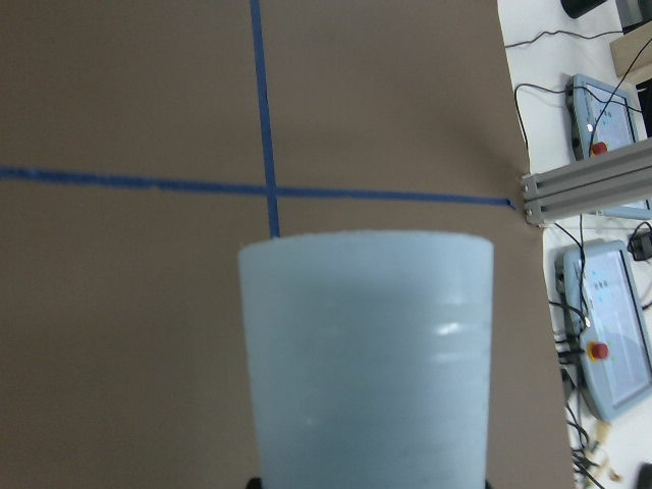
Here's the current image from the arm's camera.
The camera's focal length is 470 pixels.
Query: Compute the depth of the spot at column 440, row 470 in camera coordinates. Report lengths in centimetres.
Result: Its depth is about 10.4 cm.
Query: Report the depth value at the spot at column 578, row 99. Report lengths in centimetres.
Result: About 93.3 cm.
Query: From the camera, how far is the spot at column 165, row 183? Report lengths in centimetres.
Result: Somewhere near 37.7 cm.
